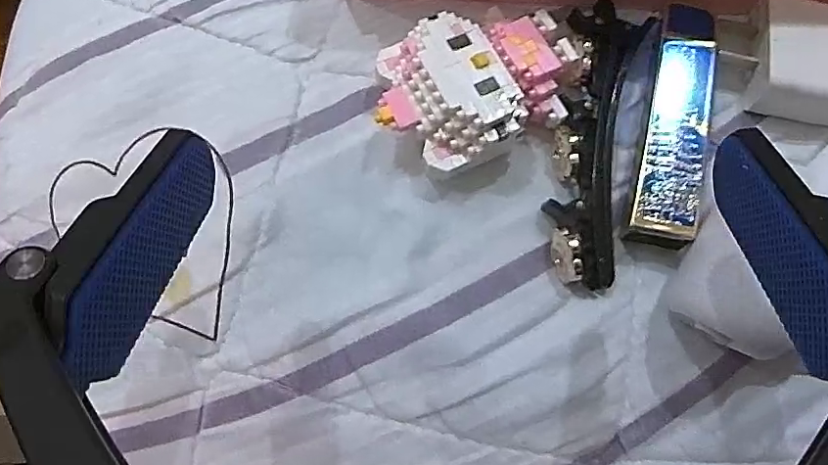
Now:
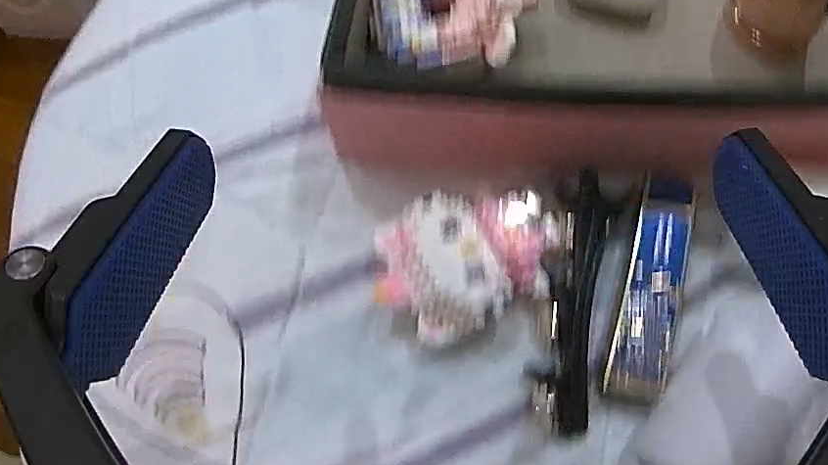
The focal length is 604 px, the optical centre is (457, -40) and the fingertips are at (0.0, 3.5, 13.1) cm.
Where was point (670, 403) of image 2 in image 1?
[703, 252]
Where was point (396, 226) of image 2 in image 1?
[401, 48]
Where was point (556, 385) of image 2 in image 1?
[578, 228]
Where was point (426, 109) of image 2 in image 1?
out of view
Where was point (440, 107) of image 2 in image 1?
out of view
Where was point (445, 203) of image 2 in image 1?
[453, 21]
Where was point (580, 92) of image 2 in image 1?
out of view
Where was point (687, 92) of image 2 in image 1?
out of view
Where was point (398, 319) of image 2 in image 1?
[403, 149]
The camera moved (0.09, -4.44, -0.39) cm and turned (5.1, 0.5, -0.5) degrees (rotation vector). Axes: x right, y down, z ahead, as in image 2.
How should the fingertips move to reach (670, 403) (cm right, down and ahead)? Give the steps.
In image 1: (703, 252)
Lens distortion: too large to triangulate
Estimated depth ≈ 14.8 cm
Right of the camera ≈ 6.9 cm
Down from the camera ≈ 14.4 cm
Offset = (right, down, depth) - fingertips = (6.9, 14.4, 14.8) - (0.0, 3.5, 13.1) = (6.9, 10.9, 1.7) cm
Would closing now pinch that exact spot? no
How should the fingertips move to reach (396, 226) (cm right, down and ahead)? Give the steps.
In image 1: (401, 48)
Lens distortion: too large to triangulate
Estimated depth ≈ 18.0 cm
Right of the camera ≈ -2.0 cm
Down from the camera ≈ 8.5 cm
Offset = (right, down, depth) - fingertips = (-2.0, 8.5, 18.0) - (0.0, 3.5, 13.1) = (-2.0, 5.0, 4.9) cm
Would closing now pinch that exact spot? no
